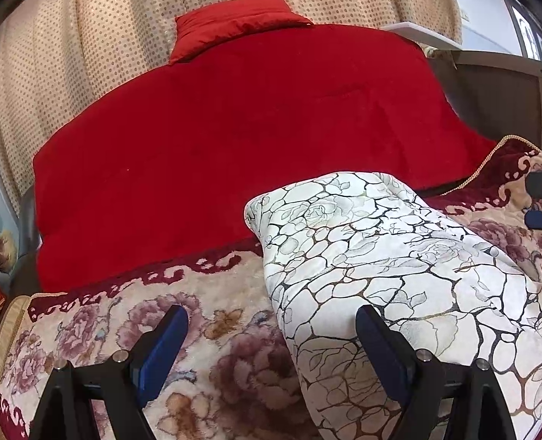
lens-to-surface at (138, 299) distance: 325 mm
distance from camera to the floral blanket at (214, 363): 213 mm
measured depth of the surface at (129, 95): 509 mm
the surface at (302, 140)-the surface at (225, 331) closer to camera: The surface at (225, 331)
